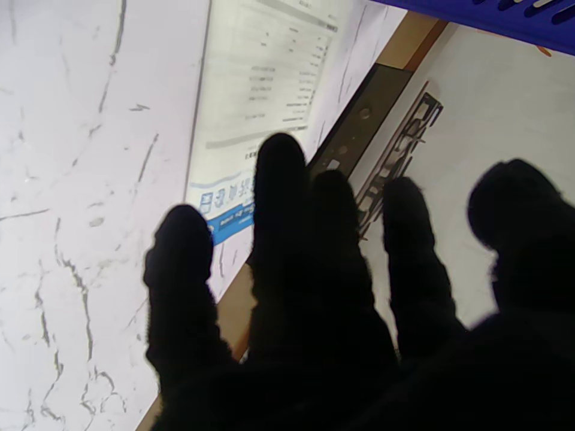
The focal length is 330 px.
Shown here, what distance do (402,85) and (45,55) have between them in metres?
0.543

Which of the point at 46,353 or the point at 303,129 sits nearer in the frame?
the point at 46,353

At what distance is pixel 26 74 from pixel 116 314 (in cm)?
21.1

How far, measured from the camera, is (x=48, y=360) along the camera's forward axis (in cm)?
26.0

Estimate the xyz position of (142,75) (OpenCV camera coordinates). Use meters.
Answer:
(-0.094, -0.092, 0.220)

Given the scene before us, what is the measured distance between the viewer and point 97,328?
29.1cm

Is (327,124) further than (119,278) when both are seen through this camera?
Yes

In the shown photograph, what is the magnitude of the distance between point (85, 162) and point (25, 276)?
8.1 centimetres

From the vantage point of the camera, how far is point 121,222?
0.864 feet

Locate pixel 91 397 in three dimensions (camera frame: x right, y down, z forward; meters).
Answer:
(-0.188, 0.176, 0.327)

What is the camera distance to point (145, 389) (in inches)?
16.40

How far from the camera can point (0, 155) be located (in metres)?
0.174

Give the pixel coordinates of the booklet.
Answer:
(262, 78)

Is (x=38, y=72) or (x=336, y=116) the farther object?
(x=336, y=116)

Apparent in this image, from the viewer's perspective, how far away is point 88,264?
0.253m

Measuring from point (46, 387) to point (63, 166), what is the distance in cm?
18.9

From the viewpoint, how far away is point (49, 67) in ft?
0.570

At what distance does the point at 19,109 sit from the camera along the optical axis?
6.74 inches
